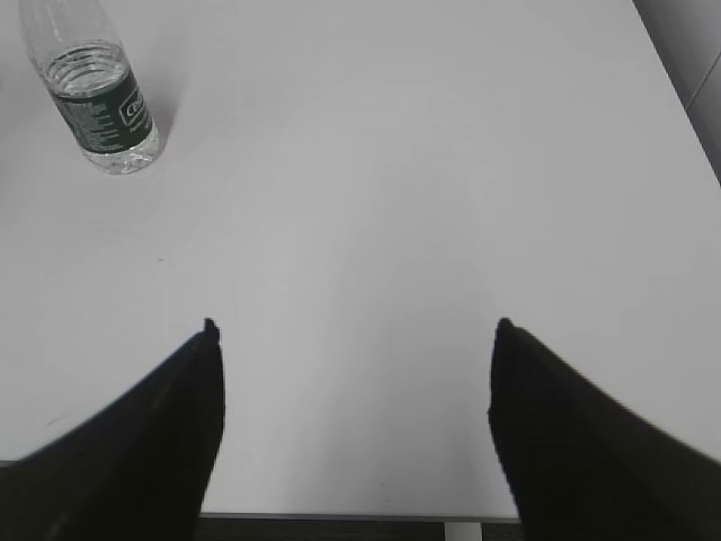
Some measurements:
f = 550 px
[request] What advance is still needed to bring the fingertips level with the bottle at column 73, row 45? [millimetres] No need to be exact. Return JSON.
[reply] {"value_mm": 297}
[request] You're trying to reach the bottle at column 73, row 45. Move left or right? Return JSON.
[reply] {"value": "left"}
